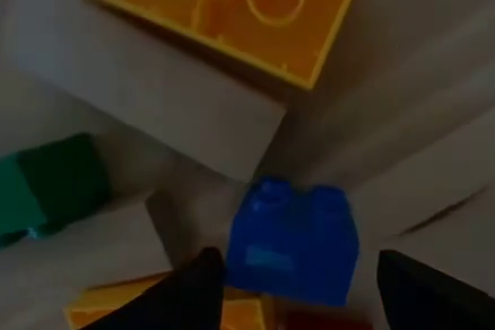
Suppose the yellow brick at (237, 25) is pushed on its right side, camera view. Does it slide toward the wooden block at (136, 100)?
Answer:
Yes.
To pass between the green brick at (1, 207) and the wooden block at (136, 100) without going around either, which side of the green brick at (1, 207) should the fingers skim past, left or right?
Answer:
Right.
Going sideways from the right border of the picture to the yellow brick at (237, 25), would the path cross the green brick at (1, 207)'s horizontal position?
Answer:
No.
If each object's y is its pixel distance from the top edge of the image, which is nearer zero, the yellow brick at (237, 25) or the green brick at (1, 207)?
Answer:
The yellow brick.
